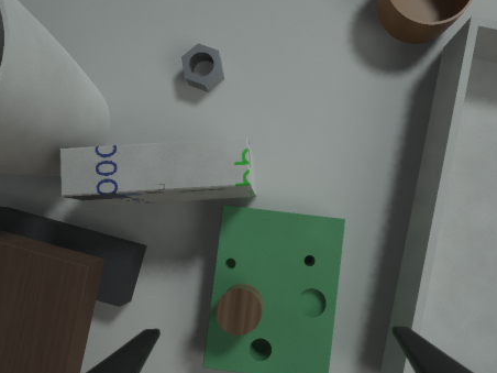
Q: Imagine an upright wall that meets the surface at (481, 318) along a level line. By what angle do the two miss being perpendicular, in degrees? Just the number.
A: 0
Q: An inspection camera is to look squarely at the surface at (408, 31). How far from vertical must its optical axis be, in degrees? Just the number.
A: 87
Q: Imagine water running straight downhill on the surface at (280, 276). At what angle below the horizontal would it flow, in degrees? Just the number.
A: 0
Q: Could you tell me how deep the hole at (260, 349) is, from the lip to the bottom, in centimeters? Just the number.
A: 2
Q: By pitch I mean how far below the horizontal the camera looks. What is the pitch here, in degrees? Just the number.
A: 82
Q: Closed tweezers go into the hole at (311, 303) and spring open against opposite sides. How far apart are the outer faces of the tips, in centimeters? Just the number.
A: 2
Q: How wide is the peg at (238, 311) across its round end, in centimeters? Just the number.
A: 3
